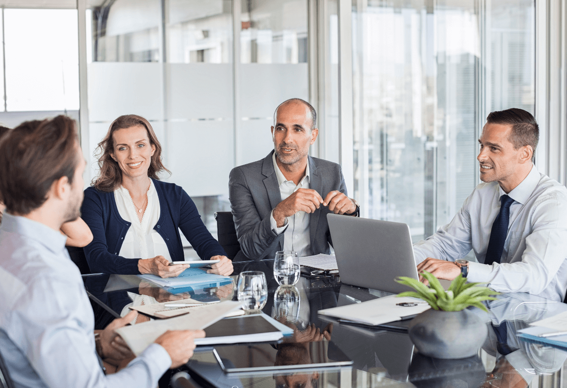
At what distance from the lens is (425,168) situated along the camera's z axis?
14.9ft

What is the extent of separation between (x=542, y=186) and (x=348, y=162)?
224 centimetres

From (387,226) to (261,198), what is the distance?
1.17 meters

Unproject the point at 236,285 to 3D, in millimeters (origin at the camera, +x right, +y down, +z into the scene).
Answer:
(-167, 321, 1923)

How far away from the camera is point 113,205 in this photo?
2506mm

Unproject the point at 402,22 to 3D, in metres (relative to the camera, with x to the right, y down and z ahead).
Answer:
(1.00, -1.43, 4.57)

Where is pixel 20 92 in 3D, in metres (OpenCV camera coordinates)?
(-2.24, -0.86, 4.66)

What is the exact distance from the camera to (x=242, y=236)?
266 cm

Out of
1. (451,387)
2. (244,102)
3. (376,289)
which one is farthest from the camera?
(244,102)

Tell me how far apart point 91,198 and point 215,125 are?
9.36 feet

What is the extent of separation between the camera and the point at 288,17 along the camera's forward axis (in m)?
5.54

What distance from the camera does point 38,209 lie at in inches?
40.4

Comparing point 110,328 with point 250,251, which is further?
point 250,251

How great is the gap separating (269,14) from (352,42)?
1427 mm

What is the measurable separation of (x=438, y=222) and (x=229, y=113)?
2202 millimetres

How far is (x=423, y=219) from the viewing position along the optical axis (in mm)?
4613

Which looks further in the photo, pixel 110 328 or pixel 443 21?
pixel 443 21

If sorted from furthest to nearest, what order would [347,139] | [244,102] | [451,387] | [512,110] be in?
1. [244,102]
2. [347,139]
3. [512,110]
4. [451,387]

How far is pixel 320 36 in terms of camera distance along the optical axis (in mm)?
5586

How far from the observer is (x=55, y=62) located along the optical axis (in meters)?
4.70

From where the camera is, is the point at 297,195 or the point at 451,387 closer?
the point at 451,387

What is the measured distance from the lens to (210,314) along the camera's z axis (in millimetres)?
1297

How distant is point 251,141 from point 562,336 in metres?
4.29
